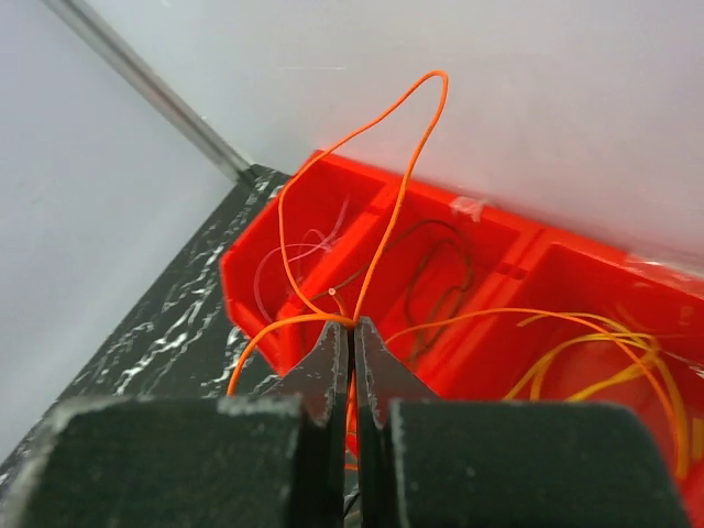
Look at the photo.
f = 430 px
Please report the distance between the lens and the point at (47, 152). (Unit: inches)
20.6in
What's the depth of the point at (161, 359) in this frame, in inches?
19.4in
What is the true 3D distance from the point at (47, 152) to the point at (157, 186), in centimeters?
13.5cm
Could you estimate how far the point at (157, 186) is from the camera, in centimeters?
61.8cm
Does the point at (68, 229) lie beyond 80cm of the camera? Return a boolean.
false
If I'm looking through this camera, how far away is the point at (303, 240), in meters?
0.421m
